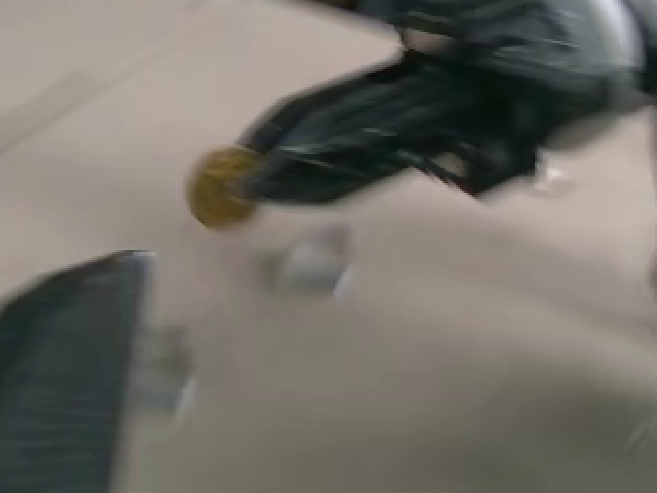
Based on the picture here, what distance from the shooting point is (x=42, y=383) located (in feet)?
0.227

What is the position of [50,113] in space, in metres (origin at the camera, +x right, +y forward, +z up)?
(-0.168, 0.472, 0.080)

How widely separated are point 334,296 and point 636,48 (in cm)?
18.4

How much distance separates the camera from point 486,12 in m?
0.237

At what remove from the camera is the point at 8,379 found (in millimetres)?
67

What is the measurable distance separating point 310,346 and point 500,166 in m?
0.138

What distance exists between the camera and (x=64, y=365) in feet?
0.243

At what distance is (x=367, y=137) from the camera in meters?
0.234

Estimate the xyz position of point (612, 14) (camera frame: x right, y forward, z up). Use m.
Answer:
(0.089, 0.243, 0.073)

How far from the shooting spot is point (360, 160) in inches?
9.30

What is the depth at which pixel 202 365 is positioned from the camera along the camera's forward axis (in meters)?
0.325

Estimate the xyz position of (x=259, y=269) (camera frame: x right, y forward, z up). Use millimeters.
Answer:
(-34, 388, -11)

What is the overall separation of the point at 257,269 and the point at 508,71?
0.187 metres

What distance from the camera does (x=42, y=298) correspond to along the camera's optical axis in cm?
8.0

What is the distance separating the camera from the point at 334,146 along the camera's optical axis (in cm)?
23.3
